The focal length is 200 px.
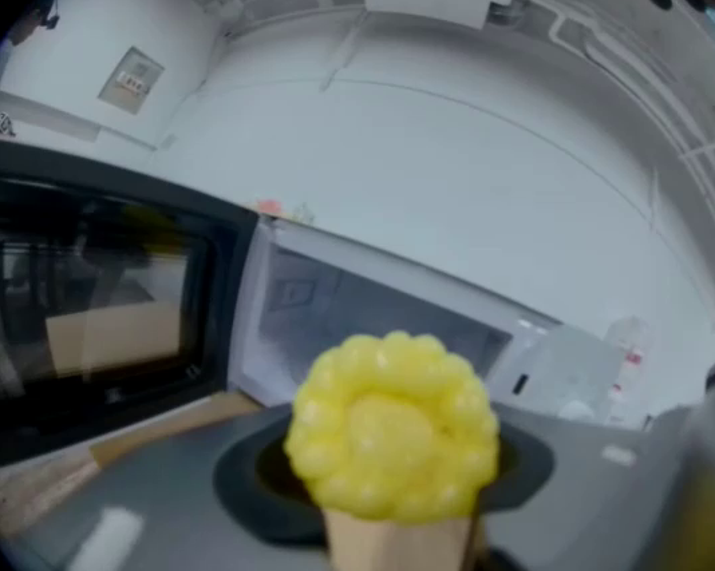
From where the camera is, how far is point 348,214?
448mm

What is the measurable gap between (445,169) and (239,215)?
16.84 inches

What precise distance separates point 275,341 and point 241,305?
0.317 feet

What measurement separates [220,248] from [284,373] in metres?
0.18

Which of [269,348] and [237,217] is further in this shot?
[269,348]

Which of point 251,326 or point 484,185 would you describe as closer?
point 251,326

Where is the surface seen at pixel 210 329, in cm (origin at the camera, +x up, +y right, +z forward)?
(-4.8, -17.0, 20.7)

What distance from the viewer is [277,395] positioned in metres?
0.23

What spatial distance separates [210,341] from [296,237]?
157mm

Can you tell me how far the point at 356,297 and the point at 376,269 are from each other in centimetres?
27.5

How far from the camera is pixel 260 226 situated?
8.60 inches

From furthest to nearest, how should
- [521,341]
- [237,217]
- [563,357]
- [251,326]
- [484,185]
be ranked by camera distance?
[484,185] → [251,326] → [237,217] → [521,341] → [563,357]

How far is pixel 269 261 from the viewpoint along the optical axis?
23.2 centimetres

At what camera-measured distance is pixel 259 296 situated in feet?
0.79

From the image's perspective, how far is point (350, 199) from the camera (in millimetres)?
447

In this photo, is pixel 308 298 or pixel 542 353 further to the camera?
pixel 308 298

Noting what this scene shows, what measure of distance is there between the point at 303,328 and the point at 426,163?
457mm

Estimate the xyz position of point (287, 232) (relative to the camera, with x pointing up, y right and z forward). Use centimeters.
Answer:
(5.9, -7.7, 21.7)

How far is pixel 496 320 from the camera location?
0.16m

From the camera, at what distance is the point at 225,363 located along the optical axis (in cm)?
23.0

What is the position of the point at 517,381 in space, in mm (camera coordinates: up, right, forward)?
(-94, 154, 147)

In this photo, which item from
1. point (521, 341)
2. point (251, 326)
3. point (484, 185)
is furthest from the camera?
point (484, 185)

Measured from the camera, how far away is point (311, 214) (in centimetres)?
45.6
